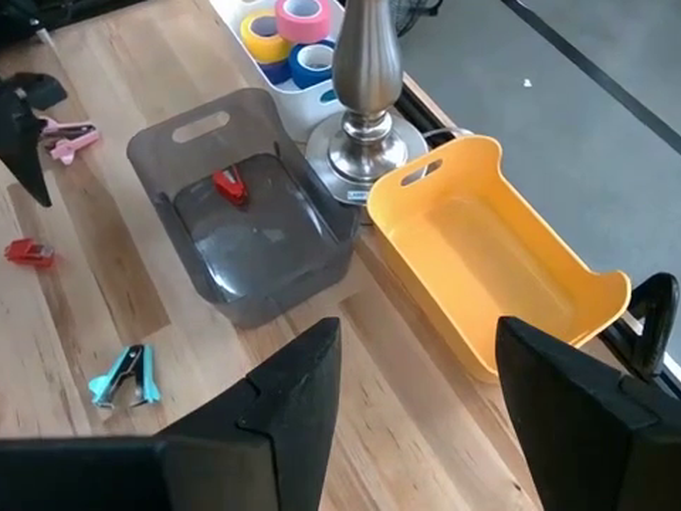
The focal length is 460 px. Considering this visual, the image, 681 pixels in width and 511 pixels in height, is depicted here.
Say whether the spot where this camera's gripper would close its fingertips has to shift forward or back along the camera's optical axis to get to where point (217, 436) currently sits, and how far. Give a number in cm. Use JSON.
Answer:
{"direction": "back", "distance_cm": 4.9}

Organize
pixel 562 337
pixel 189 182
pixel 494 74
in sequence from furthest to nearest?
pixel 494 74 → pixel 189 182 → pixel 562 337

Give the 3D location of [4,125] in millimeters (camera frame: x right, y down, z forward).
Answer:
(-234, -91, 341)

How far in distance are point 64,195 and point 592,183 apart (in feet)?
5.135

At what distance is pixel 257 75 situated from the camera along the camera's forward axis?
47.8 centimetres

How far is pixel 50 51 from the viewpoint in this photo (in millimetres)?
602

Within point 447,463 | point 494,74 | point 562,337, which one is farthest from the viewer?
point 494,74

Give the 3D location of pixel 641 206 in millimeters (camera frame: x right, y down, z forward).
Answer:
(1032, -168, 1476)

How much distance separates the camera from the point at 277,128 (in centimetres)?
47.5

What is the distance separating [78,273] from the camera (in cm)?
45.5

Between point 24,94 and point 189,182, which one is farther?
point 189,182

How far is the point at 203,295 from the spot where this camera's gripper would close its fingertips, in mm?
275

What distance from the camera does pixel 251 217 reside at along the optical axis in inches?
18.72

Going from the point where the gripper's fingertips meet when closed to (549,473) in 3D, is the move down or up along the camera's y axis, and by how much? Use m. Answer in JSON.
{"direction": "down", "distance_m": 0.020}

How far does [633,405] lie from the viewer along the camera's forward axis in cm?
6.0

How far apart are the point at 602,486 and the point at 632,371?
1.295 ft

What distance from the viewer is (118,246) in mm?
467

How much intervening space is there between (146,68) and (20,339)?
345 mm

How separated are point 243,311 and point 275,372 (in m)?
0.310

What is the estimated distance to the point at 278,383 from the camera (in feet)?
0.239

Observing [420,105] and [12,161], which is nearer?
[12,161]

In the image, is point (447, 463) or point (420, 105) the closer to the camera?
point (447, 463)

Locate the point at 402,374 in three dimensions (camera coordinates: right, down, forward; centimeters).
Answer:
(5.5, 10.3, 39.7)

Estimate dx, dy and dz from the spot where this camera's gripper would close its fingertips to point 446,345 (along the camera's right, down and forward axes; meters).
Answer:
(0.075, 0.062, 0.298)

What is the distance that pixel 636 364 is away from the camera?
369mm

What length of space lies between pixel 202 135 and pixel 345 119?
5.74 inches

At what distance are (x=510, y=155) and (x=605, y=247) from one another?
17.92 inches
